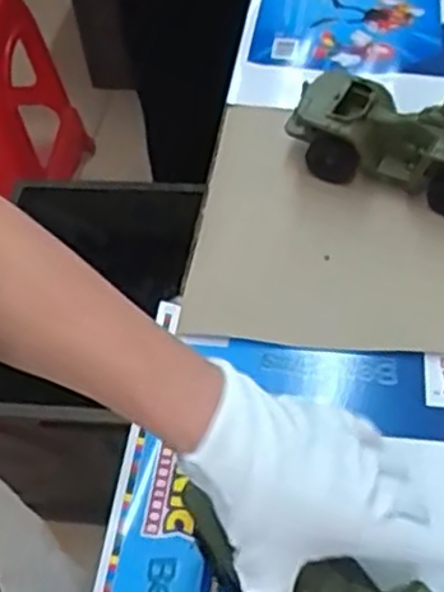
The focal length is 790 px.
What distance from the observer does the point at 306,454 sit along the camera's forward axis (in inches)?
15.36

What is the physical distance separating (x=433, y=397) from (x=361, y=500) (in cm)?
18.2

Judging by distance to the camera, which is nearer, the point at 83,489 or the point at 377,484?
the point at 377,484

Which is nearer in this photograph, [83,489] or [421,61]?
[421,61]

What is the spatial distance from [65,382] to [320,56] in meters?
0.545

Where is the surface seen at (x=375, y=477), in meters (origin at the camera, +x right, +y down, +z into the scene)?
(0.080, 0.094, 0.418)

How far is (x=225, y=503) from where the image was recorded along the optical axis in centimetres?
38.0

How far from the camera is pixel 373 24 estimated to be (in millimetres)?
847

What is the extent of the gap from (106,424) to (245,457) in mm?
696

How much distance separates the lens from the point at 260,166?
72.9 cm

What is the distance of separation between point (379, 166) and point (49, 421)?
0.558 metres

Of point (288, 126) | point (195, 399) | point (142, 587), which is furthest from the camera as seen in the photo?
point (288, 126)

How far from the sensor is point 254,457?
0.372 m

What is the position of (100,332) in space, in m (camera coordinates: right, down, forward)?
(-0.056, 0.016, 0.365)

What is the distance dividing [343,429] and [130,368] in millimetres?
131

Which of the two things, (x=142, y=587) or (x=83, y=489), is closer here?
(x=142, y=587)

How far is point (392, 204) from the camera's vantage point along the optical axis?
2.259 feet

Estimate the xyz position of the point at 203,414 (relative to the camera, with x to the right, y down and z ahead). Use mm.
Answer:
(-8, 53, 365)

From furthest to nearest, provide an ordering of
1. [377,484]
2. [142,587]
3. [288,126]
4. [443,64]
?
[443,64]
[288,126]
[142,587]
[377,484]

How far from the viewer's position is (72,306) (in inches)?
14.29

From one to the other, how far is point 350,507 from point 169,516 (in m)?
0.167

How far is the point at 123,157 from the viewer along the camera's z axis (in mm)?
1946

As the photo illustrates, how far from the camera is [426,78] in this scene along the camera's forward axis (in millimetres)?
787
